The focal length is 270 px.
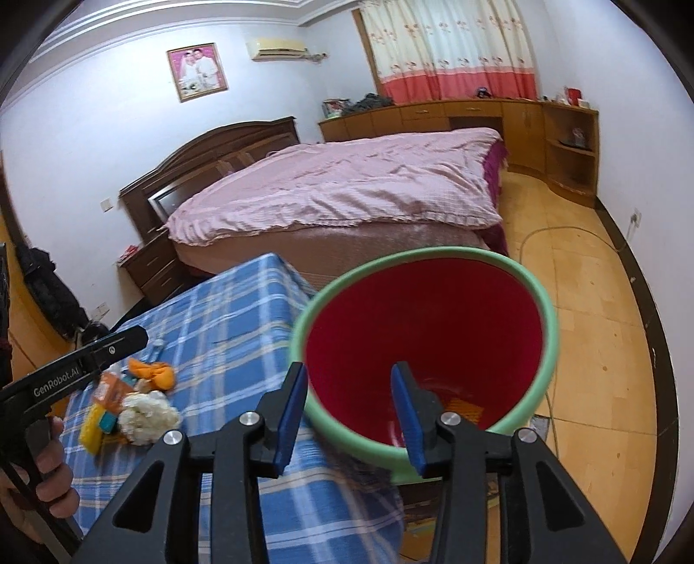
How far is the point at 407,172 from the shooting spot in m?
0.80

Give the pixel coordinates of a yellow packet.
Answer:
[93,427]

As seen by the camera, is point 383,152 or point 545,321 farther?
point 383,152

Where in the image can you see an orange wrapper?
(111, 391)

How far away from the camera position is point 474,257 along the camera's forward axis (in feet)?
0.89

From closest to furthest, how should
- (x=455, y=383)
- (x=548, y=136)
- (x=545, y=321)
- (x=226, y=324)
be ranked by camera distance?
1. (x=545, y=321)
2. (x=226, y=324)
3. (x=455, y=383)
4. (x=548, y=136)

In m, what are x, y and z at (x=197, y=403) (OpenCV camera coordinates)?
(-0.167, 0.112, 0.246)

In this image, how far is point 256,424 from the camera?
7.3cm

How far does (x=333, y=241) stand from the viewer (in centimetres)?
79.9

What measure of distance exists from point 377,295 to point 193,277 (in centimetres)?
188.1

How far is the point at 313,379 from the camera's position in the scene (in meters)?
0.23

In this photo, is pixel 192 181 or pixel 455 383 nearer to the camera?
pixel 455 383

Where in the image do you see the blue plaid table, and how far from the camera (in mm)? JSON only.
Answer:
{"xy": [234, 313], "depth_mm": 364}

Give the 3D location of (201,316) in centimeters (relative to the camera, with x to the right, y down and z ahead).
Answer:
(-23.7, 2.4, 38.5)

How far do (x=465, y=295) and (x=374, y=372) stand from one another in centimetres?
17.1

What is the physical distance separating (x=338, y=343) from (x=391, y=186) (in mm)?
579

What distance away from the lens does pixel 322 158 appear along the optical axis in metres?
1.73

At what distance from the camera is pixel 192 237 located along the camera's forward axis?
135.2 cm

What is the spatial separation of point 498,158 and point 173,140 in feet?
8.36

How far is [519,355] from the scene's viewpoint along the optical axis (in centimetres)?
23.7
